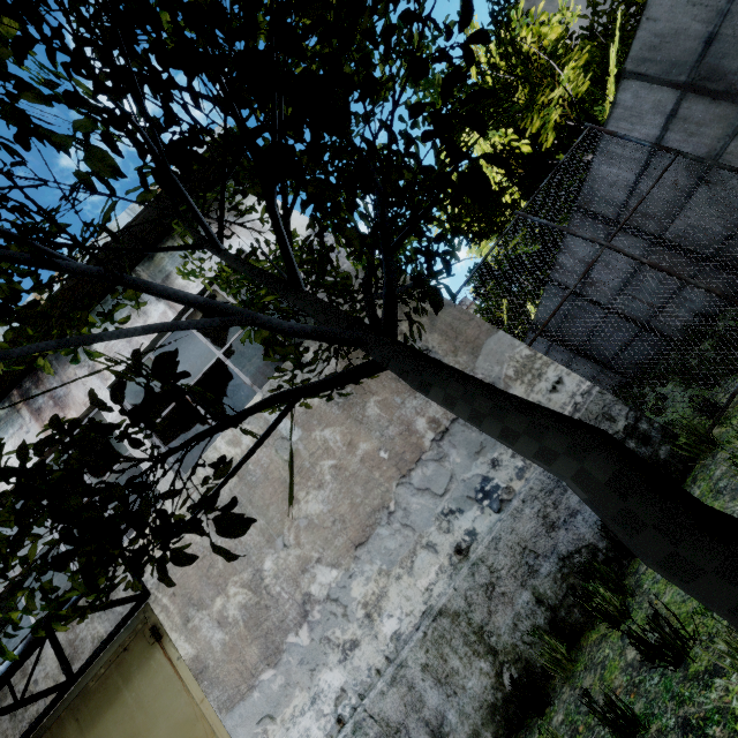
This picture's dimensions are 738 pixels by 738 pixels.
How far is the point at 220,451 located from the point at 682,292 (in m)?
10.2

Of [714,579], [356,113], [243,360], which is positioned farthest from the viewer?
[243,360]

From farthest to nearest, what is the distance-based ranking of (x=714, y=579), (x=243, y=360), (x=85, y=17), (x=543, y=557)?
1. (x=243, y=360)
2. (x=543, y=557)
3. (x=85, y=17)
4. (x=714, y=579)

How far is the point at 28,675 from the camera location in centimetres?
545

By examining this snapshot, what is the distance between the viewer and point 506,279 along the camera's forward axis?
21438 millimetres

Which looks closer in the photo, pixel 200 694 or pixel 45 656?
pixel 200 694

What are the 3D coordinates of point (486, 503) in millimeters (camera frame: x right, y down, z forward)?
(1534, 1761, 4836)

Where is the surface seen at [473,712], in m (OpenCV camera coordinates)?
(1.17, 3.84, 4.13)

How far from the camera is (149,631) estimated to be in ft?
17.2

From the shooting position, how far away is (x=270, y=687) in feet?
15.3

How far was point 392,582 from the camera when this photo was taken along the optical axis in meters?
4.76

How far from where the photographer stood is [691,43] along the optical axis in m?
5.00

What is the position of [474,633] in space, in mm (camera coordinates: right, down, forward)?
(1252, 3140, 4379)

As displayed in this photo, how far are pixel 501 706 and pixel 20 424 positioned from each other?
30.3 ft

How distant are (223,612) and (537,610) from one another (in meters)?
4.12

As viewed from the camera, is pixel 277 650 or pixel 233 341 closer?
pixel 277 650

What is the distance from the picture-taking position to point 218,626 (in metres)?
5.07

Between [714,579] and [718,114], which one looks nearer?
[714,579]

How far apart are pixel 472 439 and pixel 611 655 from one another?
2.54 metres

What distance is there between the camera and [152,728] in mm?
4793

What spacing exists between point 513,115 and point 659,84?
3.29m

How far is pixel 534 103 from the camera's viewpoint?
27.0 feet

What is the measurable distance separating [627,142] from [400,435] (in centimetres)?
652
